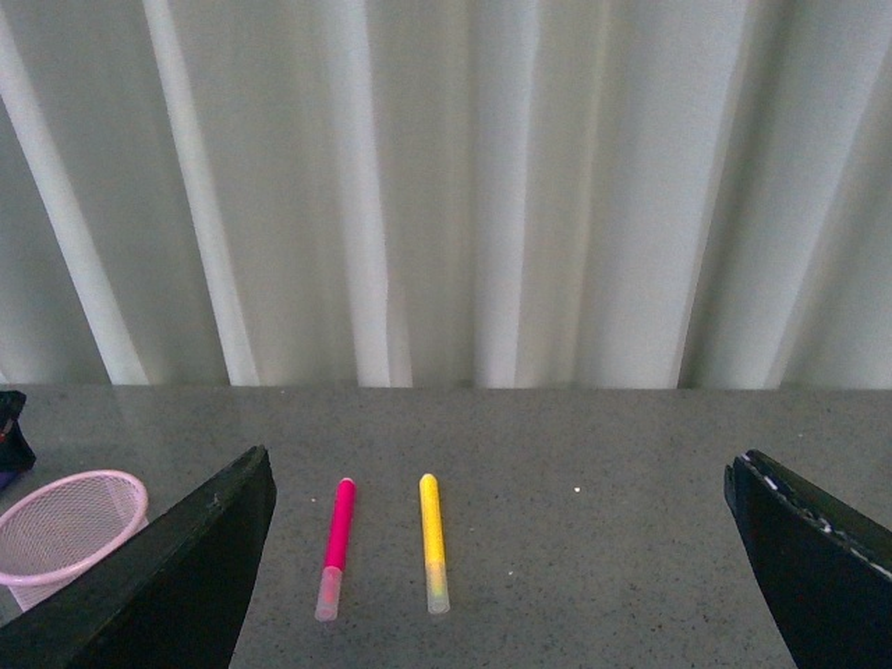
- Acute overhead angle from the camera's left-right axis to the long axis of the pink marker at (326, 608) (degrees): 88
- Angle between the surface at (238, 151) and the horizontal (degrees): 87
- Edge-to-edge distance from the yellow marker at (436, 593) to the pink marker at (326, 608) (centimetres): 5.8
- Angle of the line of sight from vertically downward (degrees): 63
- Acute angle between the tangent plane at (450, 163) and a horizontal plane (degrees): 86
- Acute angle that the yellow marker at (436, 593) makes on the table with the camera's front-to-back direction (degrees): 4
